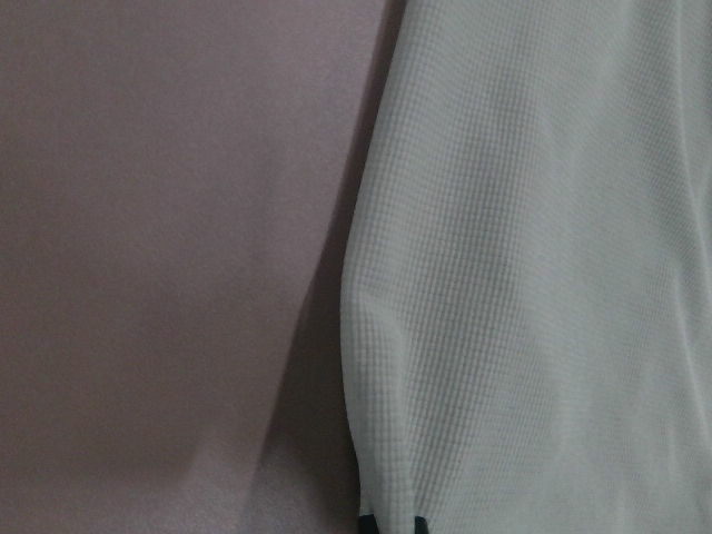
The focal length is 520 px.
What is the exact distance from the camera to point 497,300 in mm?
176

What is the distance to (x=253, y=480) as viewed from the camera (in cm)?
14.9

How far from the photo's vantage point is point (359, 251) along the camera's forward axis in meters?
0.16

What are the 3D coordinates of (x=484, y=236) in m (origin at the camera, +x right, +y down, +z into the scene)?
(0.043, -0.011, 0.175)

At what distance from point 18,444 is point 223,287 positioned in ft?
0.20

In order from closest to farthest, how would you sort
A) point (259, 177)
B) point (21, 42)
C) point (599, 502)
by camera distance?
point (21, 42) < point (259, 177) < point (599, 502)

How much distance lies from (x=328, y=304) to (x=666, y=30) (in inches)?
8.05

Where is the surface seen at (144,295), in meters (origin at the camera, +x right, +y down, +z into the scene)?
(-0.054, 0.006, 0.132)

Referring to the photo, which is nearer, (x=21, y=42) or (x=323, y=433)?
(x=21, y=42)

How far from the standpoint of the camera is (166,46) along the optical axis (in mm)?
131

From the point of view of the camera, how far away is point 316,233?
0.506 feet

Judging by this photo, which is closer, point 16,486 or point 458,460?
point 16,486

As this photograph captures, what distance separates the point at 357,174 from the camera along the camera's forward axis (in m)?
0.16

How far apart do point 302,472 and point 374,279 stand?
0.205ft

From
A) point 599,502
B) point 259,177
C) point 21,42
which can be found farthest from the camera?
point 599,502

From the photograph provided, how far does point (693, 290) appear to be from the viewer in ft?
0.84

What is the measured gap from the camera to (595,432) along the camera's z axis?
0.22 metres

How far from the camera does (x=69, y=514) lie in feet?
0.41

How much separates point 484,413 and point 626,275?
108 mm

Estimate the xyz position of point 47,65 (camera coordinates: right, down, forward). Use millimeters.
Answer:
(-71, -47, 118)

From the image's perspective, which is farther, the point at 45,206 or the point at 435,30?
the point at 435,30

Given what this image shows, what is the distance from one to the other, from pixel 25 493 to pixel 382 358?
0.312 feet

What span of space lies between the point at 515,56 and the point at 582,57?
39 mm
